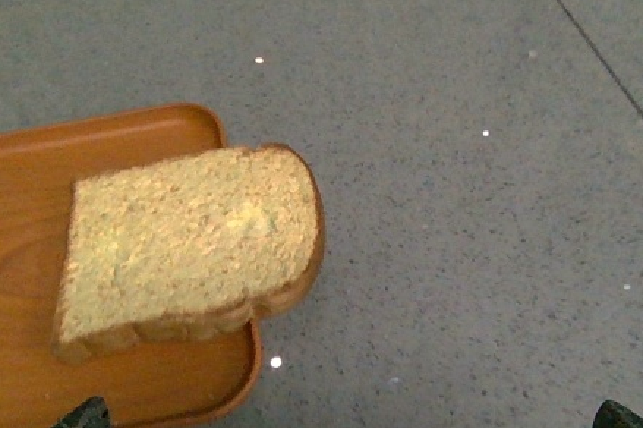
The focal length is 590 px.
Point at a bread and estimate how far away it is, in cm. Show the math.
Position in the image: (197, 245)
Edge pixels: (64, 271), (323, 222)
Size in pixels = √((323 − 64)² + (271 − 222)²) = 264 px
Real size ≈ 13.9 cm
Depth = focal length × real size ÷ size in pixels = 590 × 13.9 ÷ 264 = 31.1 cm
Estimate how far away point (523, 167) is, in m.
0.36
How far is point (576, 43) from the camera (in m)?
0.43
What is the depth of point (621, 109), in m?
0.39
